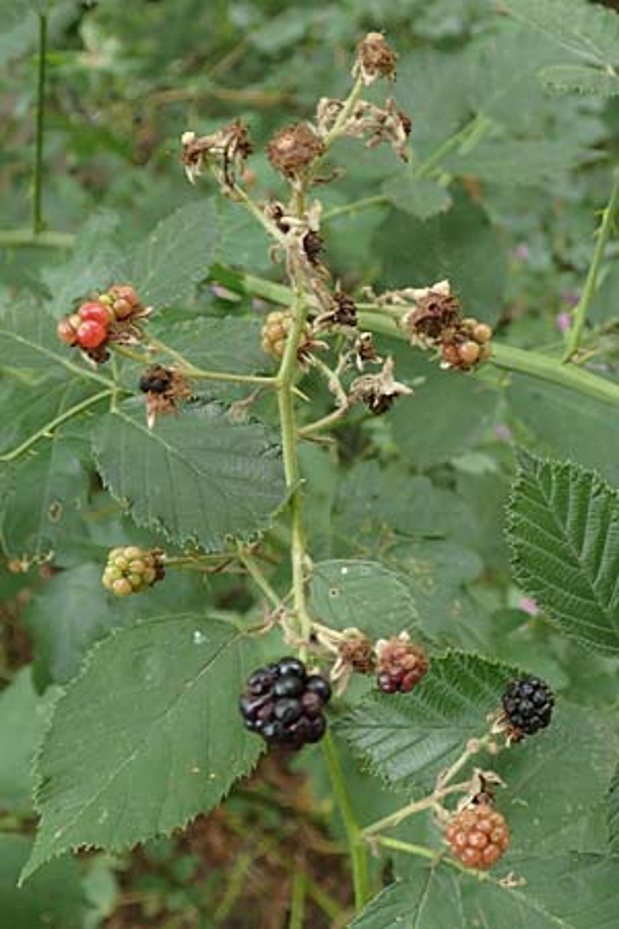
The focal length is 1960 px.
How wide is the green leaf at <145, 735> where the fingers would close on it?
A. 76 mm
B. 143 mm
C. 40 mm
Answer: C. 40 mm
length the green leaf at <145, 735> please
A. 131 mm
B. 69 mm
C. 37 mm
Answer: B. 69 mm
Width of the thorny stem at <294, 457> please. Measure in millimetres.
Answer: 3 mm
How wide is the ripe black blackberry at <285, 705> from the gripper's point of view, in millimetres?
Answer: 18 mm
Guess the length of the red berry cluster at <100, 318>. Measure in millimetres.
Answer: 18 mm
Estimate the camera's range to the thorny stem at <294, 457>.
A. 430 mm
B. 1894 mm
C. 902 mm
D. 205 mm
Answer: A. 430 mm
